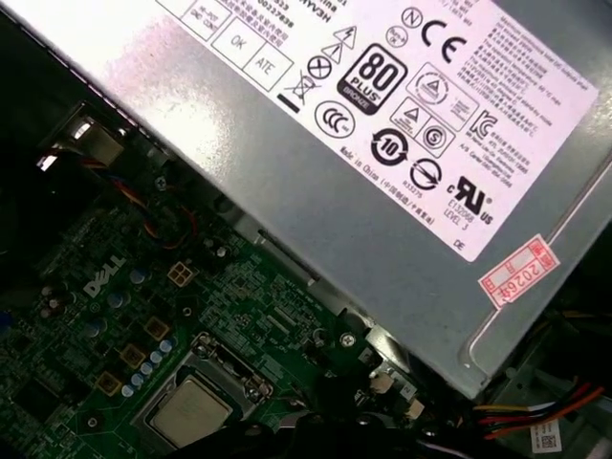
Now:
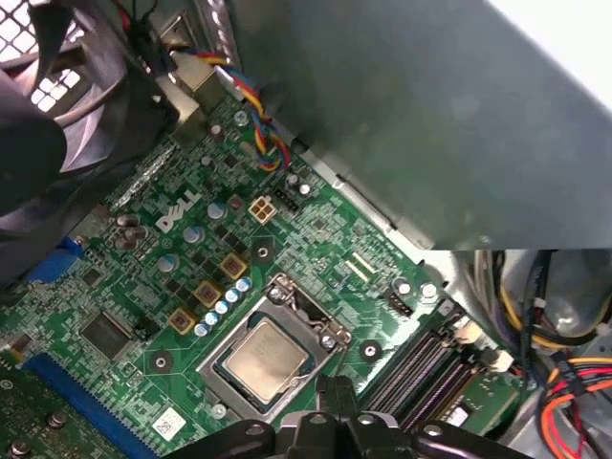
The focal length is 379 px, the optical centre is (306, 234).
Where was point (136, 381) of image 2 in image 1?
[69, 441]
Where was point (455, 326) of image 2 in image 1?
[370, 376]
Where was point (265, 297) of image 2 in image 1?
[191, 353]
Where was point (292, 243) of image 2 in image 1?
[214, 301]
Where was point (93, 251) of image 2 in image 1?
[23, 319]
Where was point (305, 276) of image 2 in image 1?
[229, 332]
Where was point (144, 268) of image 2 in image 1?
[74, 332]
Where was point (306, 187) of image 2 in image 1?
[223, 250]
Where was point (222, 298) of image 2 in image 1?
[147, 360]
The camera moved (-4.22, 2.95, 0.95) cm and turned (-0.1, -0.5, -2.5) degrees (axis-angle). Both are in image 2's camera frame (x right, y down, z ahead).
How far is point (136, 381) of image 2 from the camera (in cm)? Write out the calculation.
In image 1: (69, 441)
Lens distortion: small
Without the rotation = (69, 441) rotated by (0.1, 0.5, 2.5) degrees = (65, 429)
Parallax in x = 65 - 136 = -71 px
Pixels from centre = 65 - 306 = -241 px
Depth = (focal length * move right - pixels from centre * move ahead) / parallax = (379 * (-4.22) - (-241) * 0.95) / (-71) = (-1599.38 - (-228.95)) / (-71) = -1370.43 / (-71) = 19.3 cm
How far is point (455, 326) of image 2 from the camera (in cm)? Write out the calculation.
In image 1: (370, 376)
Lens distortion: small
Without the rotation = (370, 376) rotated by (0.1, 0.5, 2.5) degrees = (367, 378)
Parallax in x = 367 - 455 = -88 px
Pixels from centre = 367 - 306 = 61 px
Depth = (focal length * move right - pixels from centre * move ahead) / parallax = (379 * (-4.22) - 61 * 0.95) / (-88) = (-1599.38 - 57.95) / (-88) = -1657.33 / (-88) = 18.8 cm
